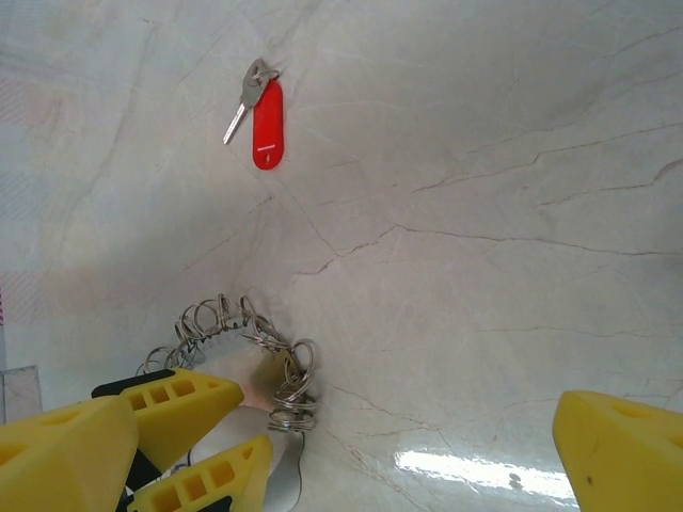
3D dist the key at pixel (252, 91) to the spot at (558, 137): 16.3 centimeters
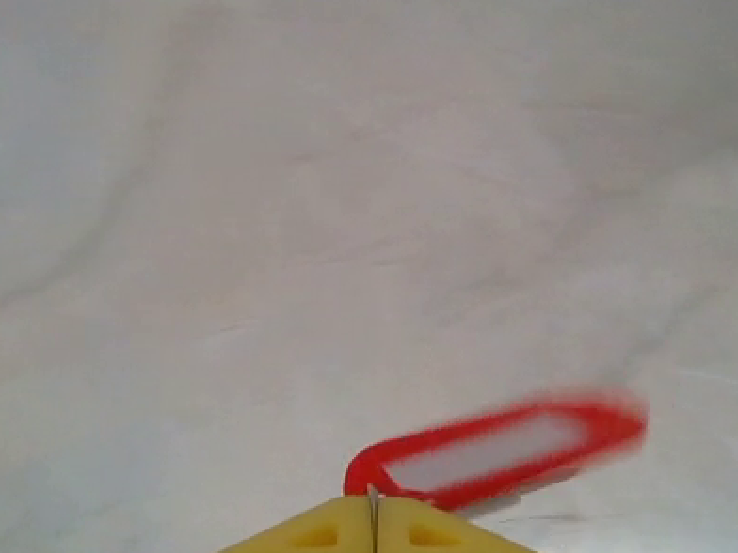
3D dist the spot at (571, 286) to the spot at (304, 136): 9.3 centimeters
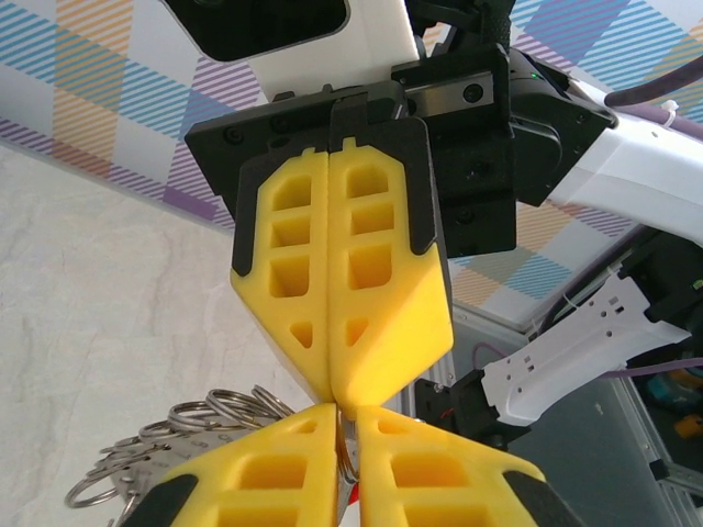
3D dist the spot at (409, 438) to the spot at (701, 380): 301.8 centimeters
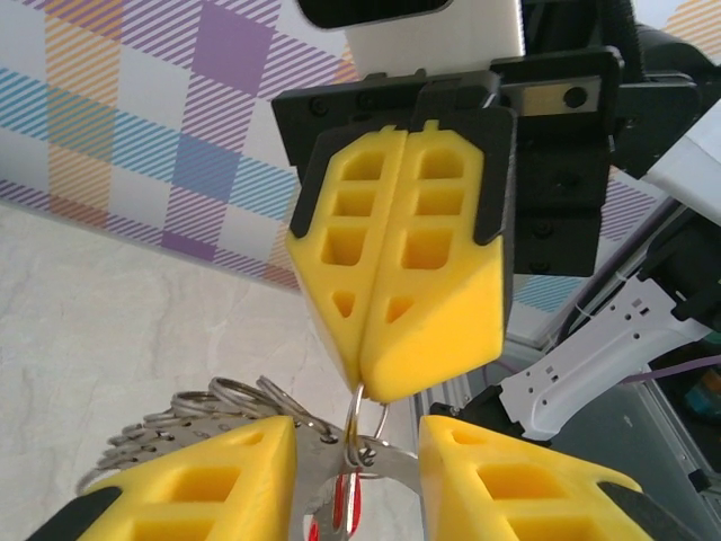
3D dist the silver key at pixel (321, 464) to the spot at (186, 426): 3.7 centimeters
